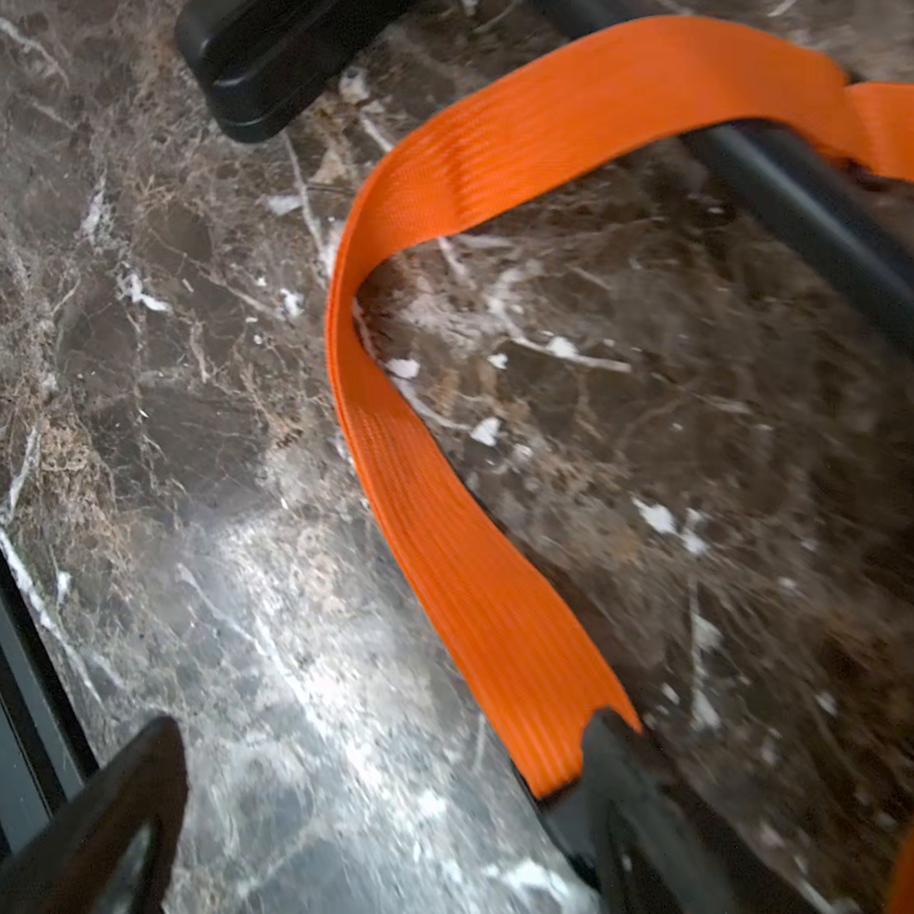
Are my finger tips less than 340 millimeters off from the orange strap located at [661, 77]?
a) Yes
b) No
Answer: a) Yes
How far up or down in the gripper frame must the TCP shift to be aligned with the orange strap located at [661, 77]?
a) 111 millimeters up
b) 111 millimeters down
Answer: a) 111 millimeters up
